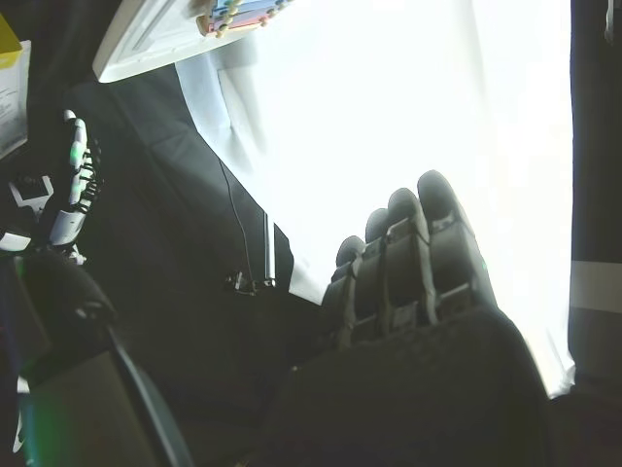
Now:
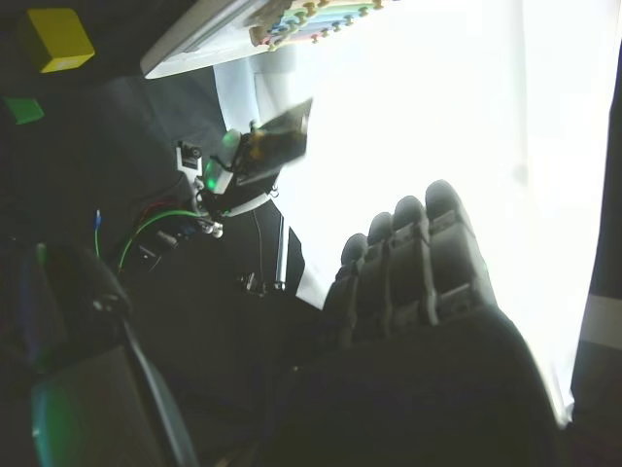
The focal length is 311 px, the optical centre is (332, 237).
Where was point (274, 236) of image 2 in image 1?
[259, 234]
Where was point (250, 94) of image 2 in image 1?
[216, 93]
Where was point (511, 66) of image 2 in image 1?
[463, 25]
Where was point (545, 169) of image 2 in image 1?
[511, 127]
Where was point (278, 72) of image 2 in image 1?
[241, 66]
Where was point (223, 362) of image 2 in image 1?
[222, 366]
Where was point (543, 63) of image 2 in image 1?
[494, 18]
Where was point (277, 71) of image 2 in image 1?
[239, 65]
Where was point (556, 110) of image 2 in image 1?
[513, 64]
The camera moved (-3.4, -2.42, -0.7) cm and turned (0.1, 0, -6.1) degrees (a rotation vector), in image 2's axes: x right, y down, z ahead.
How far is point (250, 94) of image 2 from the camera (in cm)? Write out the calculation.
Same point in image 1: (216, 93)
Lens distortion: small
With the camera's turn undone = (216, 93) rotated by (-0.1, 0, 6.1) degrees = (232, 82)
Disparity in x = 232 − 250 = -18 px
Pixels from centre = 232 − 332 = -100 px
Depth = (focal length × move right − pixels from centre × move ahead) / disparity = (311 × (-3.4) − (-100) × (-0.7)) / (-18) = (-1057.4 − 70) / (-18) = -1127.4 / (-18) = 62.6 cm
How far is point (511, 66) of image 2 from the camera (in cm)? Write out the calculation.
Same point in image 1: (463, 25)
Lens distortion: too large to triangulate
Depth ≈ 34.0 cm
